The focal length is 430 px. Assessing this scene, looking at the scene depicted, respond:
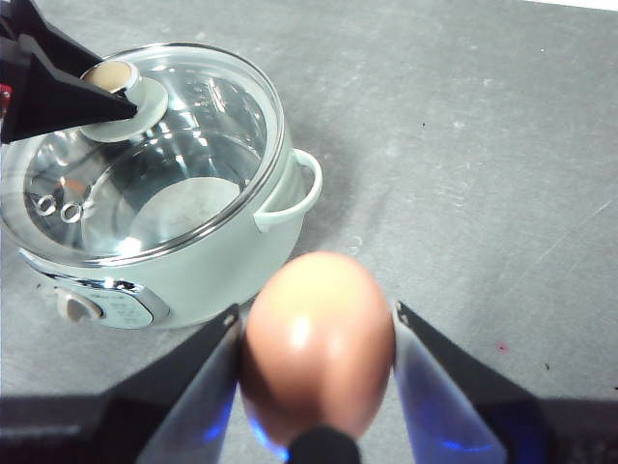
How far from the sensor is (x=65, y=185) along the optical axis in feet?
1.356

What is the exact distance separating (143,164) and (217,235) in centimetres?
19.5

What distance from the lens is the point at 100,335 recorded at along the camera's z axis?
0.411 meters

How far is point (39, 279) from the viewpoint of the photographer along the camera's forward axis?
0.450 m

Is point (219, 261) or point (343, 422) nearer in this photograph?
point (343, 422)

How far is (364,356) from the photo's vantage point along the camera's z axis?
10.4 cm

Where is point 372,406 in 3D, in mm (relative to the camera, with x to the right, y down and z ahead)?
(13, 43, 106)

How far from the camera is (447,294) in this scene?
1.324ft

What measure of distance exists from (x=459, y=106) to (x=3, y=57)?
45.9 cm

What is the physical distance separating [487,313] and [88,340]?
0.367 metres

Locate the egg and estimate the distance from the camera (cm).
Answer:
(317, 343), 10.2 cm

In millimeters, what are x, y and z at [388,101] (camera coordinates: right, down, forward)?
(91, -163, 551)

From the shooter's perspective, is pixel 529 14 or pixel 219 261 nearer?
pixel 219 261

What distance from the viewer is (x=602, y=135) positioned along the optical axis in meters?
0.488

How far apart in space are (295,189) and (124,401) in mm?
310

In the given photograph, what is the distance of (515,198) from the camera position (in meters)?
0.454

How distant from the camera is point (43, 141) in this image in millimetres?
392
